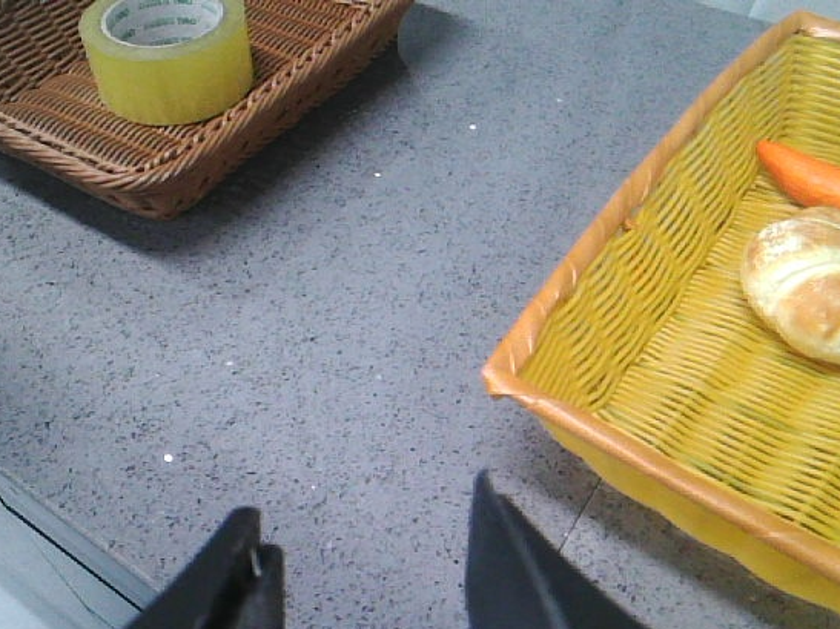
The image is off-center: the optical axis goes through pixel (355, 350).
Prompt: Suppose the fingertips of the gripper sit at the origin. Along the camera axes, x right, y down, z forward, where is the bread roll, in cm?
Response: (21.4, -6.4, 25.2)

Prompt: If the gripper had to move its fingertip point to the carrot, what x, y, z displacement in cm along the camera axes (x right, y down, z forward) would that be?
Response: (26.2, -13.7, 33.3)

